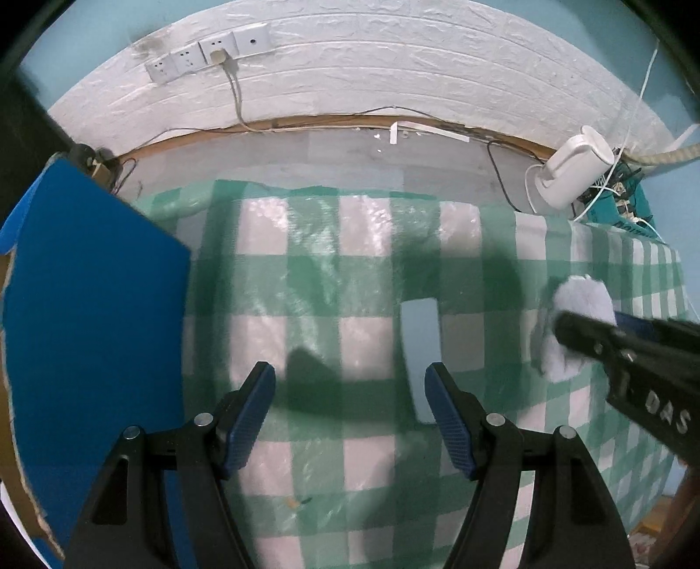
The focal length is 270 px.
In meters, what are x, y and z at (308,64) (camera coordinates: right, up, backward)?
(-0.088, 0.520, -0.437)

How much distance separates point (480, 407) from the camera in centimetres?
7.8

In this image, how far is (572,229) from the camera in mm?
148

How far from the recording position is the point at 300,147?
61.0 centimetres

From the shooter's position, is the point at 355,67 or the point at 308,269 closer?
the point at 308,269

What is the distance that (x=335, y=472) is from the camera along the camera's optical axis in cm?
12.7

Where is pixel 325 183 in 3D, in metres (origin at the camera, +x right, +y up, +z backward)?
(-0.052, 0.260, -0.586)

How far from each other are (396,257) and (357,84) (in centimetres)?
59.2

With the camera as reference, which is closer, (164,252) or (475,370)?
(164,252)

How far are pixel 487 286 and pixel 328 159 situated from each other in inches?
22.54

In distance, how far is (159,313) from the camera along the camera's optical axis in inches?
4.40

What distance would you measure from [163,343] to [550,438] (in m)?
0.174

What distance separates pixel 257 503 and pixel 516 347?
18.7 centimetres

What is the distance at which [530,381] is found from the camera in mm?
146

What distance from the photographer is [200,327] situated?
13.5 cm

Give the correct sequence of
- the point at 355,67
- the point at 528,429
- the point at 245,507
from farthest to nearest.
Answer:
the point at 355,67 > the point at 528,429 > the point at 245,507

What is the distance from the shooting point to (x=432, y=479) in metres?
0.132
